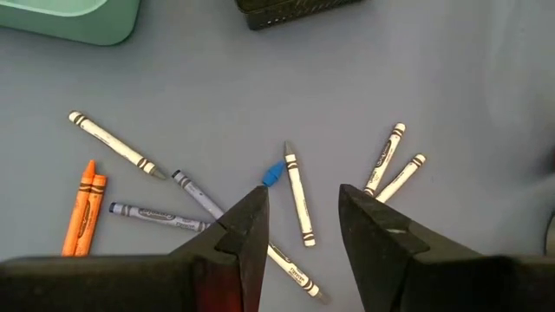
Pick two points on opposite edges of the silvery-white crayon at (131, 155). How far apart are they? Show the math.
True size ≈ 9.0 cm
Edge pixels: (70, 113), (165, 178)
Apparent size = √((165 - 70)² + (178 - 113)²) = 115 px
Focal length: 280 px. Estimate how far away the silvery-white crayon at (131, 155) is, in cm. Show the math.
Distance from the camera = focal length · true size / apparent size = 280 · 9.0 / 115 = 21.9 cm
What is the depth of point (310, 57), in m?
0.26
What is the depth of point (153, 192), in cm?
22.8
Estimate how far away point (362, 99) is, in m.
0.26
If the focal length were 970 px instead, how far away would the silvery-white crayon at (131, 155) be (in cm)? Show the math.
Distance from the camera = focal length · true size / apparent size = 970 · 9.0 / 115 = 75.9 cm
